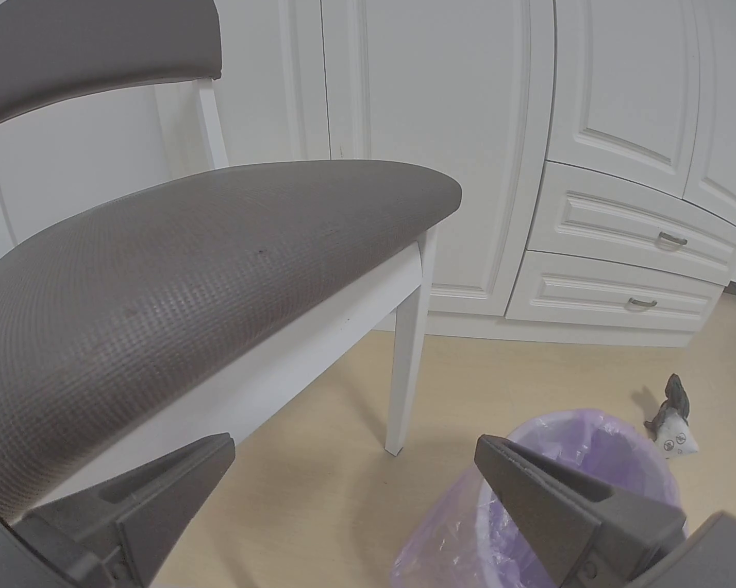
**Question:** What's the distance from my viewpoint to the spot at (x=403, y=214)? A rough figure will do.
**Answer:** approx. 12 centimeters

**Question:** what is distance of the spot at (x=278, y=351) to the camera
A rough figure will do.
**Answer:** approx. 12 centimeters

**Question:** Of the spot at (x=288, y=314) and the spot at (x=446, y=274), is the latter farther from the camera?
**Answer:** yes

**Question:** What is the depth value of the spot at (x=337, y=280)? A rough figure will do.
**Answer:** approx. 10 centimeters

